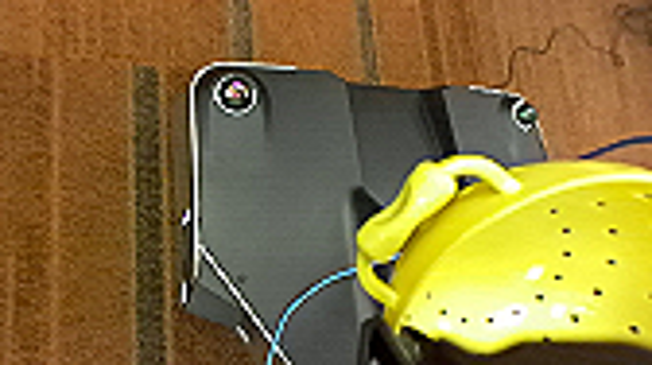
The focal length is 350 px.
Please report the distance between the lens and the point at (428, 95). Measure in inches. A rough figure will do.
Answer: 25 inches
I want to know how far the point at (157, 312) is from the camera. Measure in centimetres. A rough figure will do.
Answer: 64 centimetres
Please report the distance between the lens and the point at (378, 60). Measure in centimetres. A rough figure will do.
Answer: 92 centimetres
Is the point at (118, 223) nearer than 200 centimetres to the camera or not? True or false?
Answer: true
